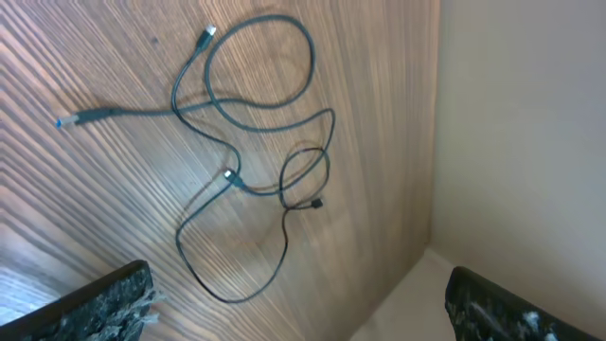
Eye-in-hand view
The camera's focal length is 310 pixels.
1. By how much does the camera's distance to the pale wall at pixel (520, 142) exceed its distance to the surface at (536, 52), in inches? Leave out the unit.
4.3
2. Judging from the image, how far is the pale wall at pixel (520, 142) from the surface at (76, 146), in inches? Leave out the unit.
26.2
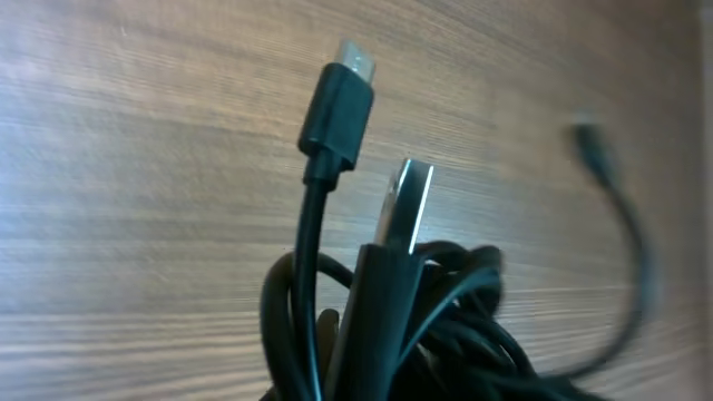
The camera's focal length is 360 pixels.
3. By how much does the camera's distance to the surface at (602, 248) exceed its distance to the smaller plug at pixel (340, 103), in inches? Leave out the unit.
14.9
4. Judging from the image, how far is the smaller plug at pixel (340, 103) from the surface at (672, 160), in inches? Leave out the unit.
28.6
